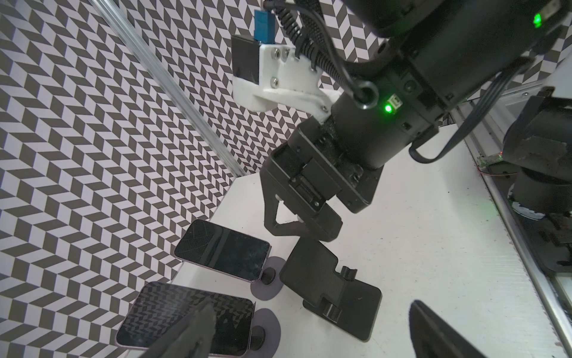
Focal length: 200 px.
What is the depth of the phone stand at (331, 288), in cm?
27.4
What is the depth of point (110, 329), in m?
0.436
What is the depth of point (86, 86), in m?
0.454
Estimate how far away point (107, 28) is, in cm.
50.0
